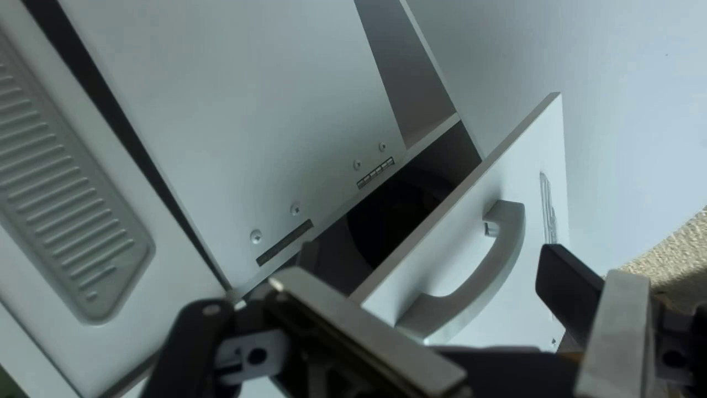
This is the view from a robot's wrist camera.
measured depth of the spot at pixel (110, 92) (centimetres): 19.6
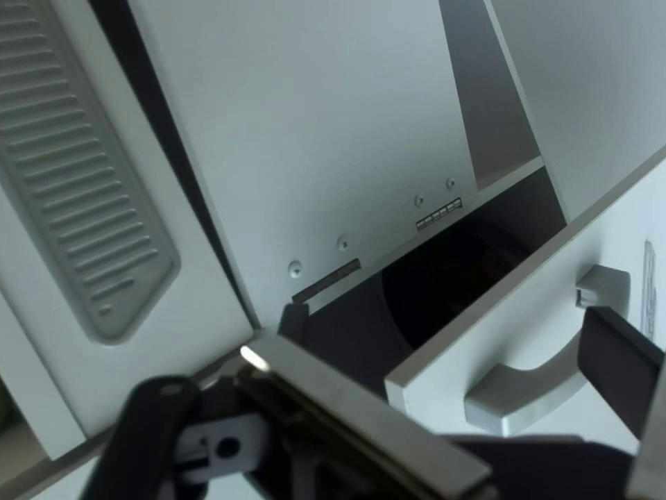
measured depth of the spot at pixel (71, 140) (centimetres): 19.7
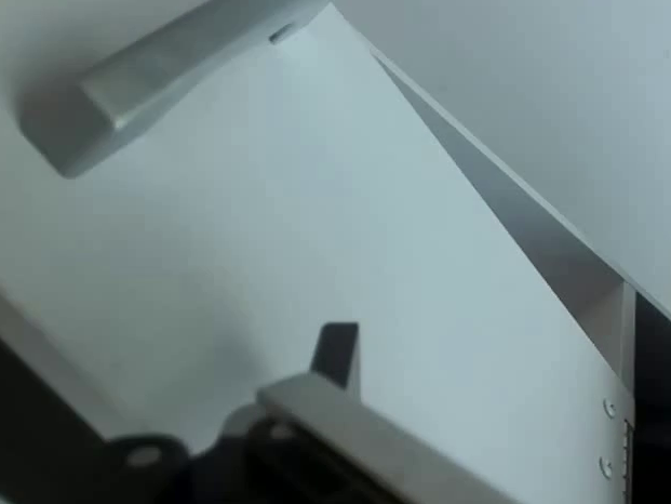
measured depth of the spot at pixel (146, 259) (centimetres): 17.0
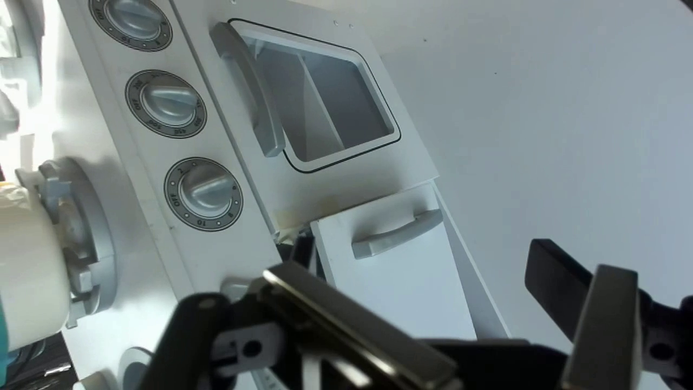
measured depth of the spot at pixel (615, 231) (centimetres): 48.2
